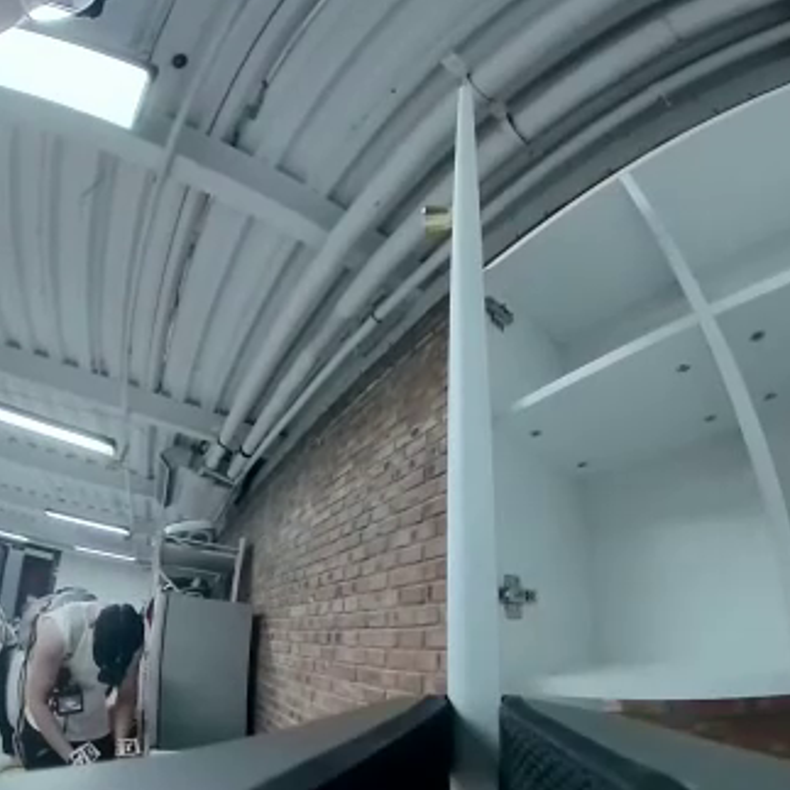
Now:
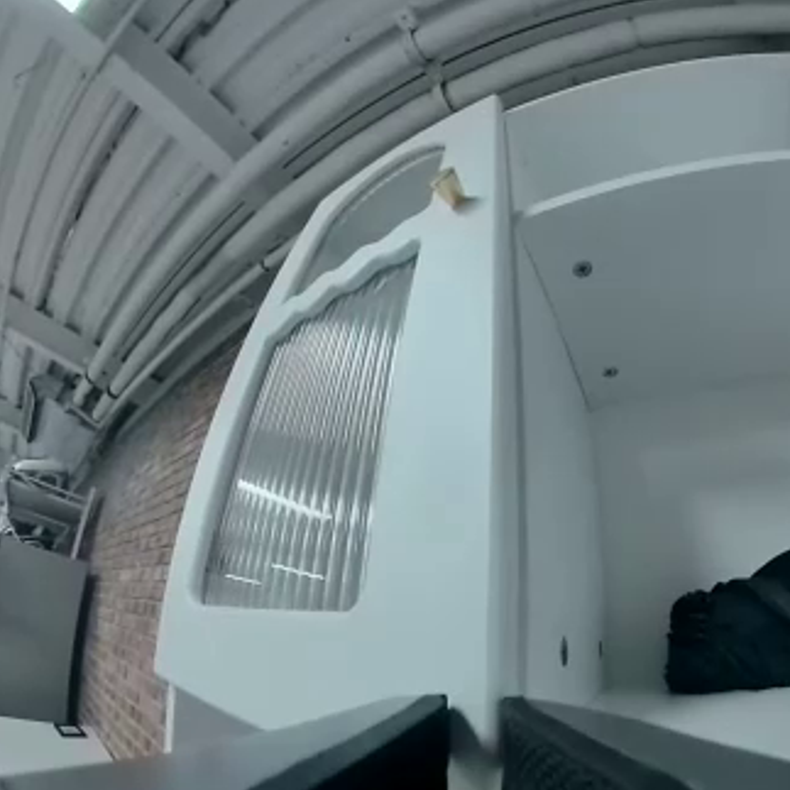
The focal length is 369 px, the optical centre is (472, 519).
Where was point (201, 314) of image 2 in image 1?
[323, 371]
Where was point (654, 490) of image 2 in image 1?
out of view
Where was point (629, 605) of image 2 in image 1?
out of view
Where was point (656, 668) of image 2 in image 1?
out of view
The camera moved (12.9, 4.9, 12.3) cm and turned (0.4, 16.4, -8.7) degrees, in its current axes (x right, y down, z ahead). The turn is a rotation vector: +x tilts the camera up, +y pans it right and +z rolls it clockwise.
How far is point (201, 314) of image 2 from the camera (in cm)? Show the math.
Same point in image 1: (323, 371)
Lens distortion: too large to triangulate
Depth by eye: about 123.8 cm
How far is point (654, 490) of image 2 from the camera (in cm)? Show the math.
Same point in image 1: out of view, so can't triangulate
Depth by eye: about 34.8 cm
